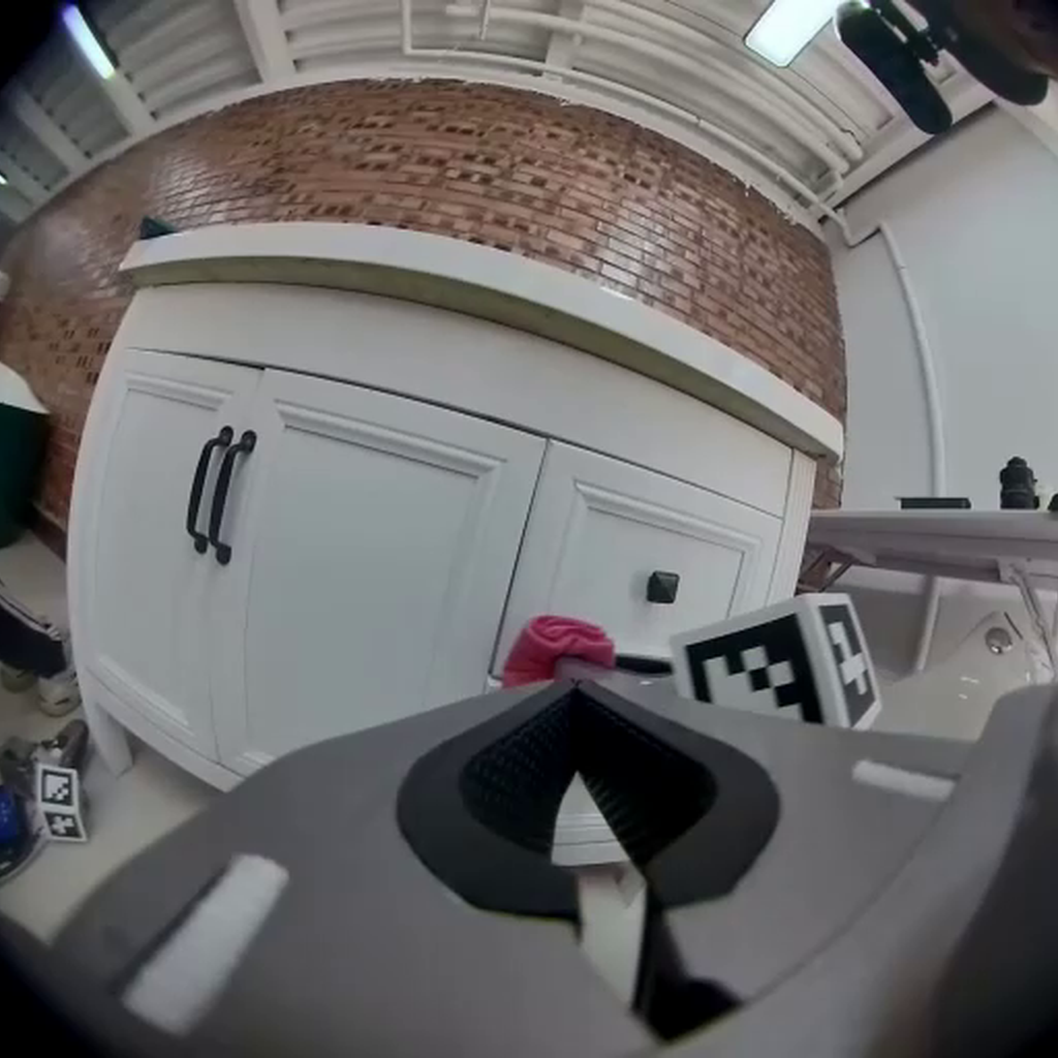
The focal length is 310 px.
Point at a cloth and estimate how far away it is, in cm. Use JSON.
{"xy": [556, 647], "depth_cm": 22.0}
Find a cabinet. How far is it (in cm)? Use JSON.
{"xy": [358, 558], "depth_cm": 24.0}
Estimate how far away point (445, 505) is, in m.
0.256
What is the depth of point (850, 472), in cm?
98.3
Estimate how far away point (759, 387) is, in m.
0.279
